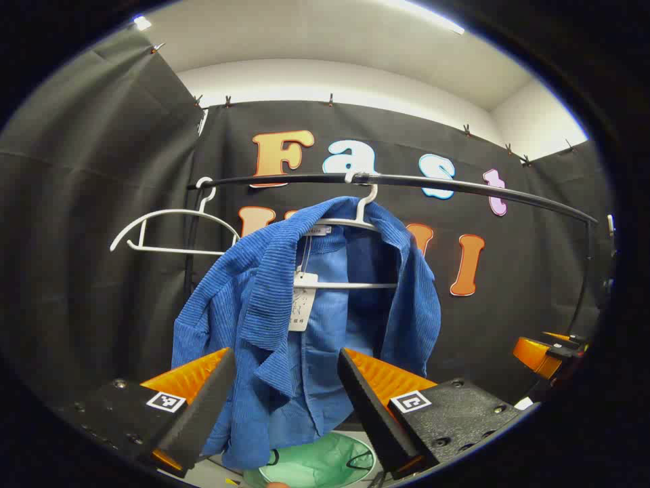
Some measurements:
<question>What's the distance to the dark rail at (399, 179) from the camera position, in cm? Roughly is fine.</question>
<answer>29cm</answer>
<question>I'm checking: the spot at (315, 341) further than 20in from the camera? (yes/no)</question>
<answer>no</answer>
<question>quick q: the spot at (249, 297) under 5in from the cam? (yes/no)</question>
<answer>no</answer>
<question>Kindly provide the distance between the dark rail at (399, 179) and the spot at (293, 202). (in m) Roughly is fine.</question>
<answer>0.57m</answer>
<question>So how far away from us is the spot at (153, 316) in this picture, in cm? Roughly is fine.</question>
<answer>65cm</answer>
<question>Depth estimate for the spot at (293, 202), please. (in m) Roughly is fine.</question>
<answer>0.81m</answer>
